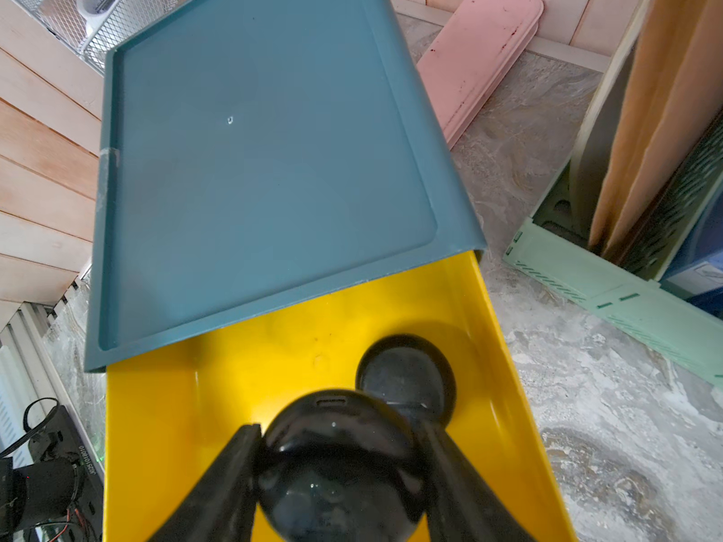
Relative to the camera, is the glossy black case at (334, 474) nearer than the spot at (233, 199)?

Yes

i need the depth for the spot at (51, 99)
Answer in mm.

Roughly 383 mm

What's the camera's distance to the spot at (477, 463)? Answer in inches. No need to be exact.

Roughly 6 in

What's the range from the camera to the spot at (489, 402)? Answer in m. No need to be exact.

Roughly 0.14 m

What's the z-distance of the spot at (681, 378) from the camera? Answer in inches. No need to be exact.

Roughly 10 in

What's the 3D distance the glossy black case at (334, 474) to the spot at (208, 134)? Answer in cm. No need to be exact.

Roughly 16 cm

